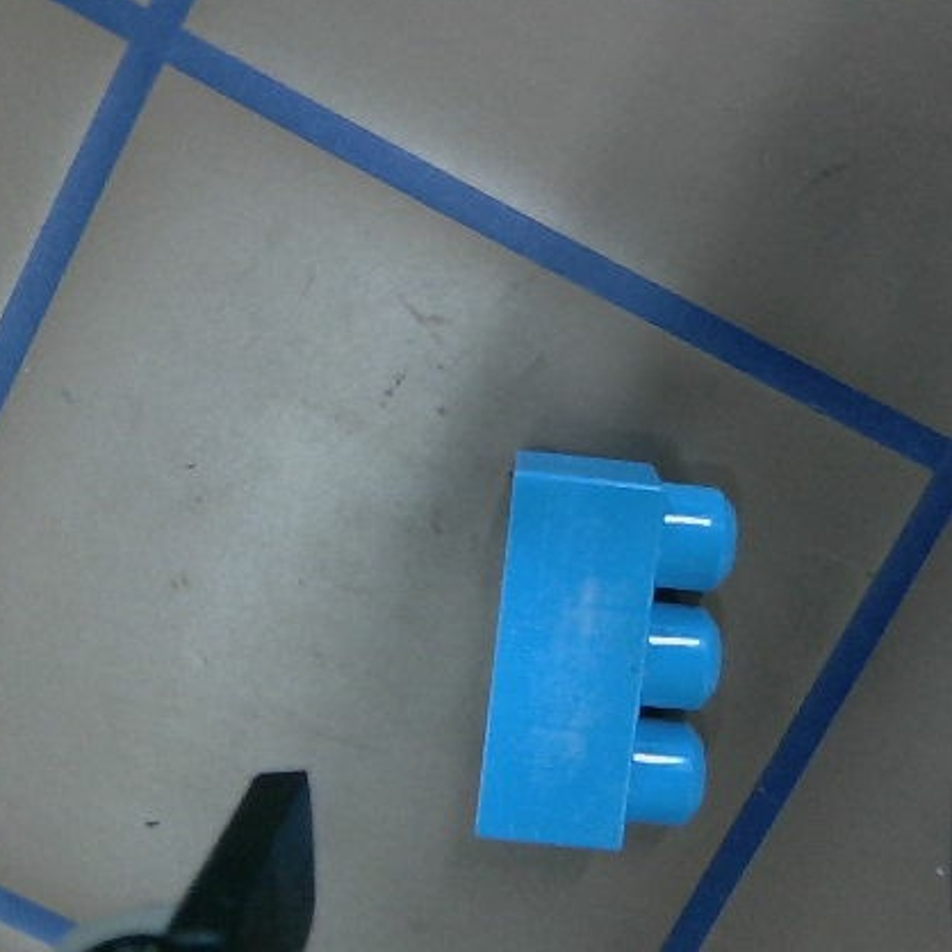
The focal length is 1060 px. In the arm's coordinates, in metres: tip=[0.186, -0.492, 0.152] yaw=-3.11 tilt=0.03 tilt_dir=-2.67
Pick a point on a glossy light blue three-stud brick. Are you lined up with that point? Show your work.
Glossy light blue three-stud brick: pixel (591, 657)
Going straight down, the gripper lands at: (601, 601)
Gap right in the picture ≈ -0.003 m
Gap up in the picture ≈ -0.014 m
Picture right, in the arm's axes = (cos(yaw), sin(yaw)) = (cos(-3.11), sin(-3.11)) = (-1.000, -0.032)
Picture up, in the arm's axes = (-sin(yaw), cos(yaw)) = (0.032, -1.000)
Move = gap right × picture right + gap up × picture up = -0.003 × (-1.000, -0.032) + (-0.014) × (0.032, -1.000) = (0.003, 0.014) m
New position = tip + move = (0.186, -0.492) + (0.003, 0.014) = (0.189, -0.478) m
Distance to move = √(0.003² + 0.014²) = 0.014 m
Lined up (within 0.02 m)? 0.014 < 0.02, so yes
